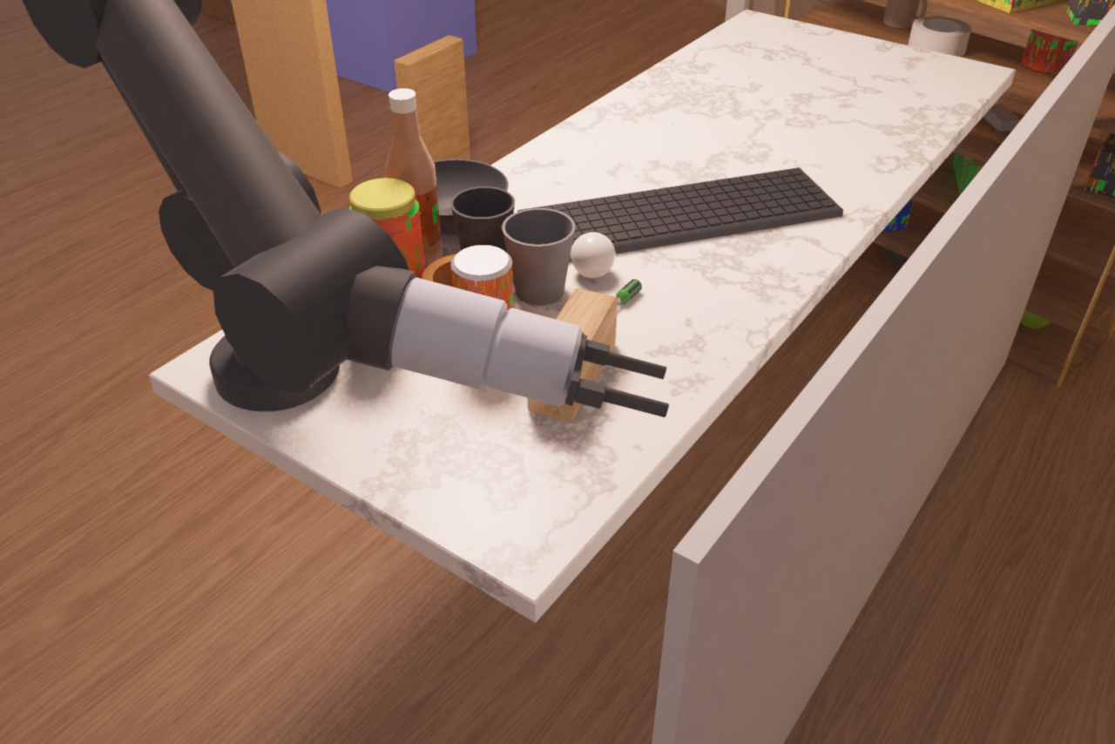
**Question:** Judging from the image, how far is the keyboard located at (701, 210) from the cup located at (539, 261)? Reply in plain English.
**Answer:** Around 0.31 metres.

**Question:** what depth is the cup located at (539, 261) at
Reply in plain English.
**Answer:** The camera is 1.15 metres from the cup located at (539, 261).

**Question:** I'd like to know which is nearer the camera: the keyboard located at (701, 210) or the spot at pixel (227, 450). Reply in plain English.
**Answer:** Looks like the keyboard located at (701, 210).

